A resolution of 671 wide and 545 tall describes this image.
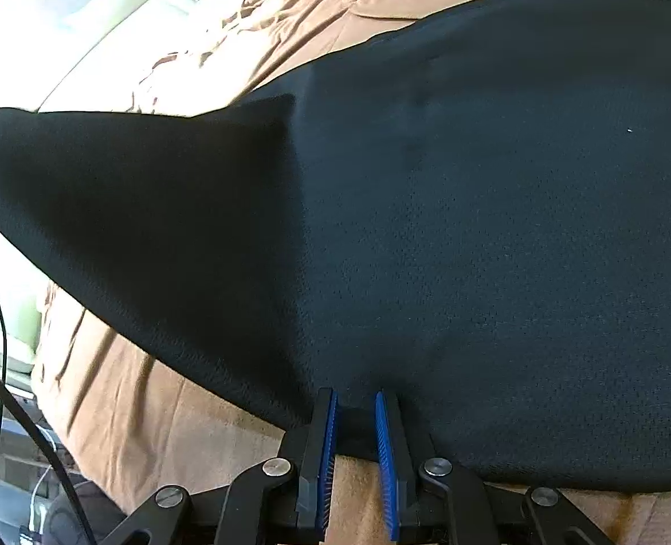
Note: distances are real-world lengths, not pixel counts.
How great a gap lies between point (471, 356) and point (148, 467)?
219 mm

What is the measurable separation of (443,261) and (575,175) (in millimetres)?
62

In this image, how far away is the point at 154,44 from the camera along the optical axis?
1.151m

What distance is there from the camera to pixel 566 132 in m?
0.117

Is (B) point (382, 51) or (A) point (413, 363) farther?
(B) point (382, 51)

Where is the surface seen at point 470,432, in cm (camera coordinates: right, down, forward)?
(4.2, 5.0, 10.1)

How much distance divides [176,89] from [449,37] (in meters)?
0.719

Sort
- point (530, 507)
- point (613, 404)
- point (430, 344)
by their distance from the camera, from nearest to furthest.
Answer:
1. point (530, 507)
2. point (613, 404)
3. point (430, 344)

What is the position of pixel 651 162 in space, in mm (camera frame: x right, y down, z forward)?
(113, -44, 90)

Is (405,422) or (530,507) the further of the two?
(405,422)

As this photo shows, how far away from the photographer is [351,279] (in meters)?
0.148

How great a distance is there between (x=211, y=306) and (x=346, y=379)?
67 mm

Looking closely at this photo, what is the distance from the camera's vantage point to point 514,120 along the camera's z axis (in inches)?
5.26

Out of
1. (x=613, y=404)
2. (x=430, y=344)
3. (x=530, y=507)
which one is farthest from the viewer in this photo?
(x=430, y=344)

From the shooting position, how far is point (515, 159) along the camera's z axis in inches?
5.05

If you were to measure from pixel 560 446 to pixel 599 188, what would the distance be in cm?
8.9

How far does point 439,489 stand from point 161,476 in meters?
0.199

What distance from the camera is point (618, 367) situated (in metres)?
0.082

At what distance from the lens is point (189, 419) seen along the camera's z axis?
197 millimetres

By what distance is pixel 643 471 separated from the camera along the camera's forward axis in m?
0.063

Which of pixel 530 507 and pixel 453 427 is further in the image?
pixel 453 427

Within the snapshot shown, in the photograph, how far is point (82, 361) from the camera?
36.6 cm

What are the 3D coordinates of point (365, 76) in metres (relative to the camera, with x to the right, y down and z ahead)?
(0.017, -0.124, 0.206)
